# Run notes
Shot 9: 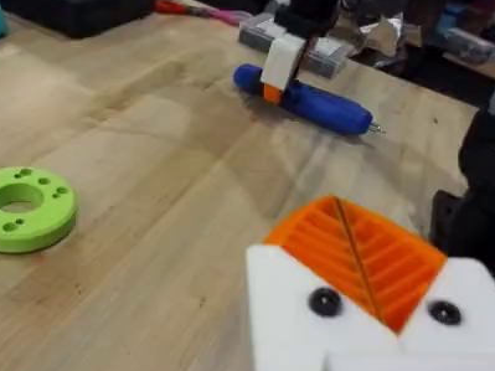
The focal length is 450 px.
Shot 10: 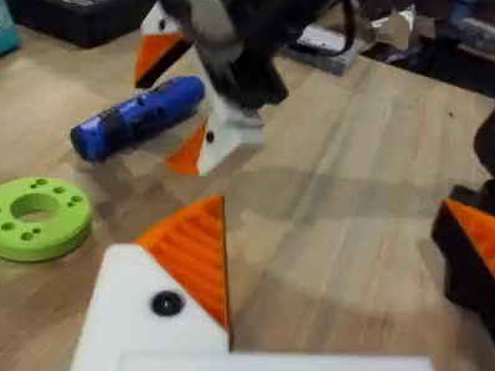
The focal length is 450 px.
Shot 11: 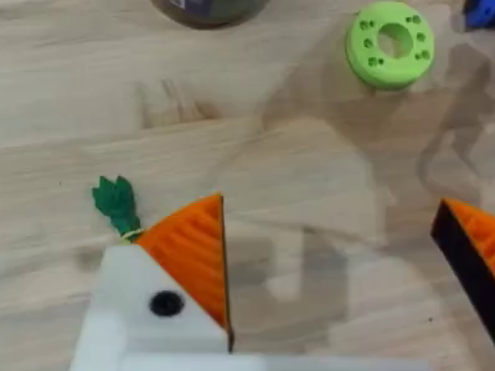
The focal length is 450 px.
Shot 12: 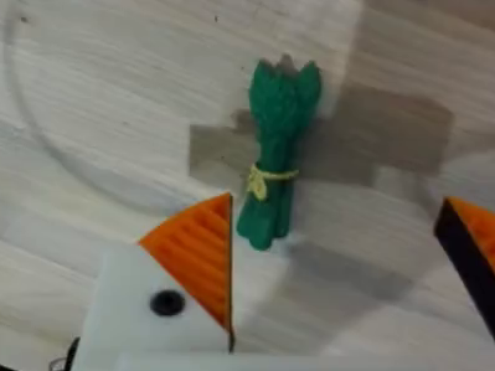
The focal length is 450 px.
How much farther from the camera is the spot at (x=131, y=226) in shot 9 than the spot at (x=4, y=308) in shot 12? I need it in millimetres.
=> 58 millimeters
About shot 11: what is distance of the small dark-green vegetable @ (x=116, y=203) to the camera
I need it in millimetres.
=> 384 millimeters
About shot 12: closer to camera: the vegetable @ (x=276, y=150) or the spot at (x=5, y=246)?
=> the vegetable @ (x=276, y=150)
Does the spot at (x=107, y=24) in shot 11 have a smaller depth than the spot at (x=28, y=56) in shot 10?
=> yes
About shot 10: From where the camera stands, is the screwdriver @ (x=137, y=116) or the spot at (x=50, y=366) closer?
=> the spot at (x=50, y=366)
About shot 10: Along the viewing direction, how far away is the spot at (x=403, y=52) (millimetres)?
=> 1561 millimeters
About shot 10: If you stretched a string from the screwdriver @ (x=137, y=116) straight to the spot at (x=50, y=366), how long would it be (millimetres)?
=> 277 millimeters
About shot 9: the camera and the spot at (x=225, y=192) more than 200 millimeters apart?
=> yes
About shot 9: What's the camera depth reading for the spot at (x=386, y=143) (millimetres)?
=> 660 millimeters
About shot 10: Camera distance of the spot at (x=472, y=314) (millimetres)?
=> 403 millimeters
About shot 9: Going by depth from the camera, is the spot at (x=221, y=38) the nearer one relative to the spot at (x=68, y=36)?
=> no
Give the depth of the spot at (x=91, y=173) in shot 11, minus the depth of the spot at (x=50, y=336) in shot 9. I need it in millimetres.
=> 113 millimeters
